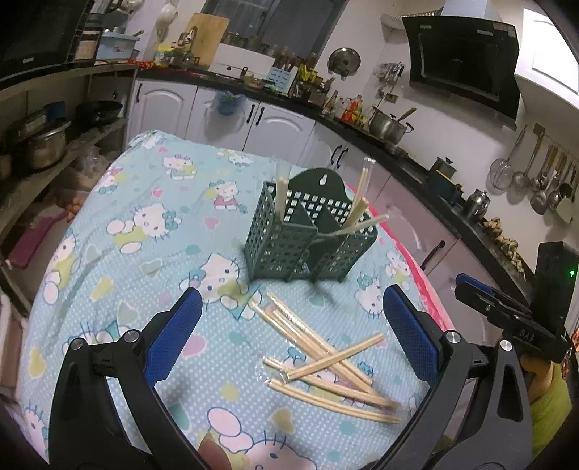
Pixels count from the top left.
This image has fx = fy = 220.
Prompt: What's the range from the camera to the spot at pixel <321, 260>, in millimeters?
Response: Its depth is about 334 mm.

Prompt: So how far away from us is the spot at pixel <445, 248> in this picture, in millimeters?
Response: It's 572 mm away.

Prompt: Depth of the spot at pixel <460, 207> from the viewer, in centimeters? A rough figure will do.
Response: Roughly 82 cm.

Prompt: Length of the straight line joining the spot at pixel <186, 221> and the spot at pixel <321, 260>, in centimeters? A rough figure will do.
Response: That's roughly 23 cm.

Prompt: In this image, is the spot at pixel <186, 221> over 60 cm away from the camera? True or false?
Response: False

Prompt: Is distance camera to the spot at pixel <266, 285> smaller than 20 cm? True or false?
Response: False

